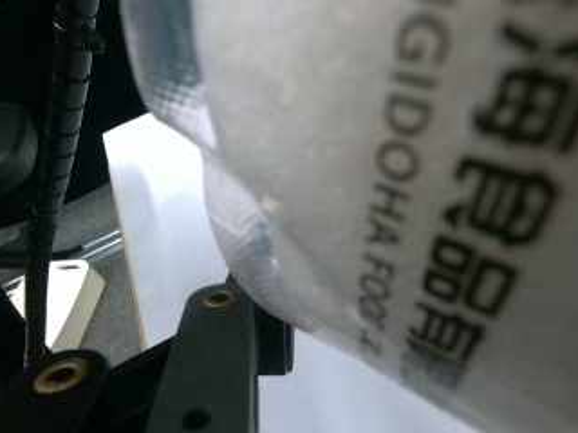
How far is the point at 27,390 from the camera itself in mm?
64

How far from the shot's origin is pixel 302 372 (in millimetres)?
191

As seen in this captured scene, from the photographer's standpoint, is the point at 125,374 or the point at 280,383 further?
the point at 280,383

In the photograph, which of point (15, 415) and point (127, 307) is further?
point (127, 307)

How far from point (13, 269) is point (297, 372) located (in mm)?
1344

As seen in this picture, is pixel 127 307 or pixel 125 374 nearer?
pixel 125 374

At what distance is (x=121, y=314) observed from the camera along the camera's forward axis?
1130 millimetres

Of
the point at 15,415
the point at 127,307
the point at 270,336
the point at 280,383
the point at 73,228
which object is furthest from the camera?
the point at 73,228

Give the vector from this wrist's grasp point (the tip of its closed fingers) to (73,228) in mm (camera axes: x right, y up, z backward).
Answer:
(-757, -34, -1296)

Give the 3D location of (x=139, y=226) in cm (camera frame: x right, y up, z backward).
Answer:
(-10.5, -0.7, -28.8)

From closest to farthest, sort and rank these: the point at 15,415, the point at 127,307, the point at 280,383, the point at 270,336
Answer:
the point at 15,415 → the point at 270,336 → the point at 280,383 → the point at 127,307

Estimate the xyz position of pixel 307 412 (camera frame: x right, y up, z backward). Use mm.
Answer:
(9, -90, -179)

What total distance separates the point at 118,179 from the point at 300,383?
0.228 meters

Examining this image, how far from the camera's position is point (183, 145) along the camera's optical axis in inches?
13.03

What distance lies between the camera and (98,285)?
1187mm

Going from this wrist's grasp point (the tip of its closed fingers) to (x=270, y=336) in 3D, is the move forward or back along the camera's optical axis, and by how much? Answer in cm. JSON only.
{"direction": "back", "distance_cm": 2.5}

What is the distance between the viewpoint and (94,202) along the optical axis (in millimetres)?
1464

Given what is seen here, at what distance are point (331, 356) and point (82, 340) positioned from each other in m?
1.118

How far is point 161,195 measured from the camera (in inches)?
11.84

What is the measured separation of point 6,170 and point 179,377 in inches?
7.57

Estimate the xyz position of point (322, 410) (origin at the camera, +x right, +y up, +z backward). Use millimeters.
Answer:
(15, -88, -178)

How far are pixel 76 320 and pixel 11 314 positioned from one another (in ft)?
2.974

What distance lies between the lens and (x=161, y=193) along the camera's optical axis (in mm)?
302

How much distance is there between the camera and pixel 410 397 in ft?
0.557

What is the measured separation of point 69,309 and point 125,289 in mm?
149

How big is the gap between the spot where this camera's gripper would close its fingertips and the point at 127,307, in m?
1.156
